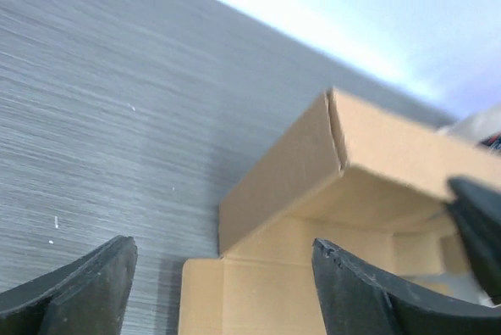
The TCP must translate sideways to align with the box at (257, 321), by 31 mm right.
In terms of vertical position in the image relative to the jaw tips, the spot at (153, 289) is further down.
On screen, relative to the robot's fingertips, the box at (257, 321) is lower.
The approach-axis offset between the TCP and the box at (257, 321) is 42 mm.
